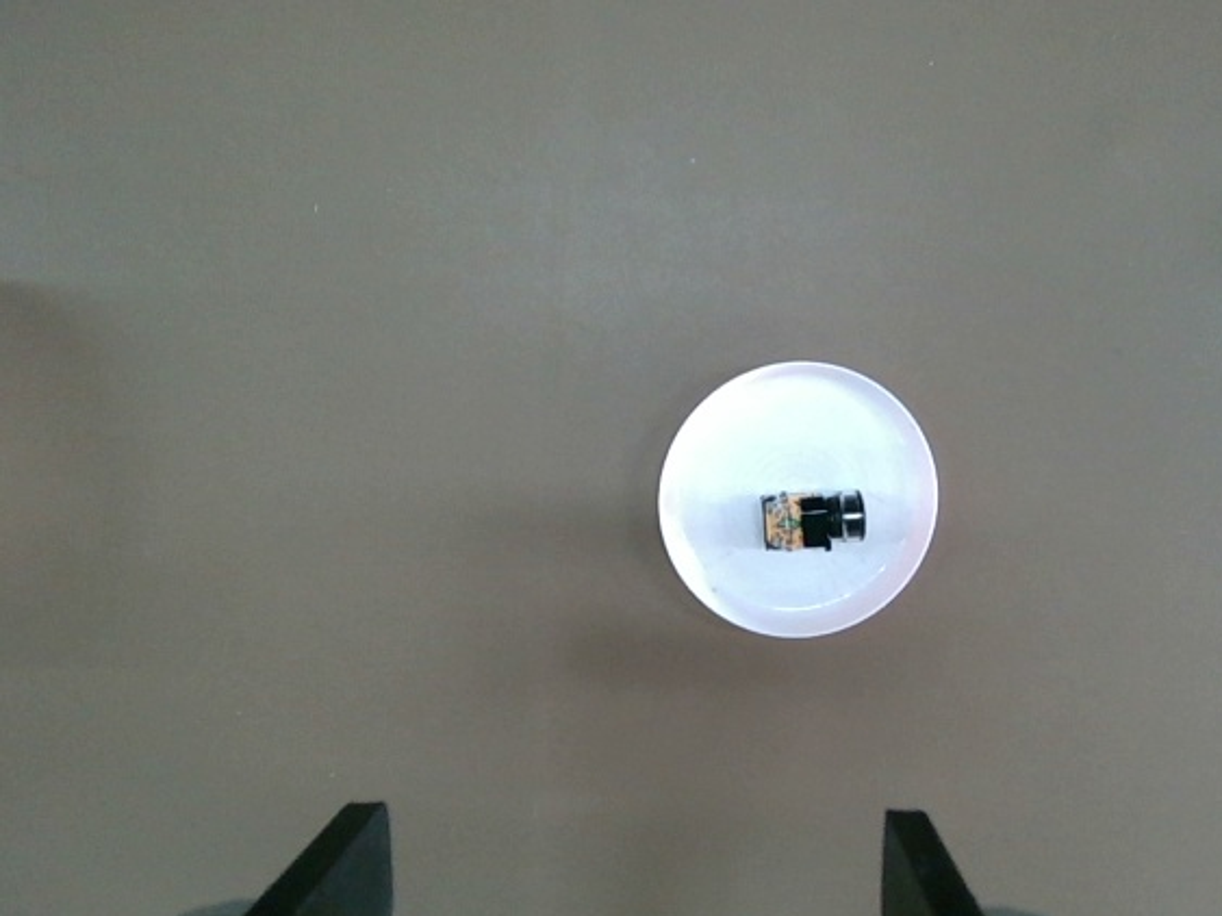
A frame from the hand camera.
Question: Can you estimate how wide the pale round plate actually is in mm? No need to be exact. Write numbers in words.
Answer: One hundred eighty-five millimetres.

